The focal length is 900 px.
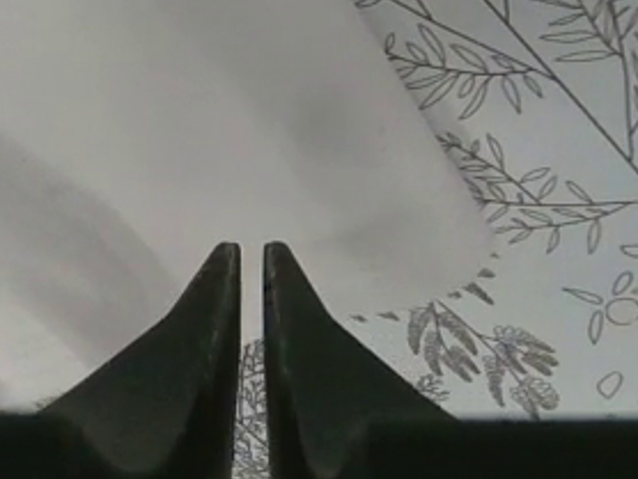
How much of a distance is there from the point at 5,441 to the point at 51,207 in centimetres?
17.1

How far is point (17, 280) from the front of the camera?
213 mm

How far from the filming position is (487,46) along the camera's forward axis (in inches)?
6.52

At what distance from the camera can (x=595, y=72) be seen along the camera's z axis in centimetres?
16.8

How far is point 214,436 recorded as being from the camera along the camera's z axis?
0.245 feet

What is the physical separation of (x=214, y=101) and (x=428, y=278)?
6.3 centimetres

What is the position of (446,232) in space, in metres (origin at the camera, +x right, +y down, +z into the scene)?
(0.027, -0.002, 0.195)

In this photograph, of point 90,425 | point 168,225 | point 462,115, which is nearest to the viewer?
point 90,425

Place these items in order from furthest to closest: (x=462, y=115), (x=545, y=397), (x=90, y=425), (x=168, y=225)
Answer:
(x=545, y=397)
(x=168, y=225)
(x=462, y=115)
(x=90, y=425)

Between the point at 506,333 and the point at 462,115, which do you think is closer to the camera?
the point at 462,115

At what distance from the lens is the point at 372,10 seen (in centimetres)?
16.2

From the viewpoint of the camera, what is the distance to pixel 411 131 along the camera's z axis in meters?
0.179

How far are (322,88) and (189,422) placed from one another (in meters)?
0.106

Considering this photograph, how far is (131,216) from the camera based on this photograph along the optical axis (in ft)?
0.647

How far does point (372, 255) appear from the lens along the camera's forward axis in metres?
0.200

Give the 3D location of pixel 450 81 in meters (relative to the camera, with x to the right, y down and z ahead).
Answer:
(0.025, -0.030, 0.171)

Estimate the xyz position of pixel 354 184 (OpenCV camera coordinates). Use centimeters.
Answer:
(0.7, -1.2, 18.8)

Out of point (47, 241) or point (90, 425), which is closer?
point (90, 425)

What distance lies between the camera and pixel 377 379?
92 millimetres

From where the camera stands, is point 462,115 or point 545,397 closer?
point 462,115

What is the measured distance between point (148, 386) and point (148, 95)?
100mm

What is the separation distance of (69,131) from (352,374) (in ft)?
0.368

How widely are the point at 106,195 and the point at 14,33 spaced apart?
0.137 feet
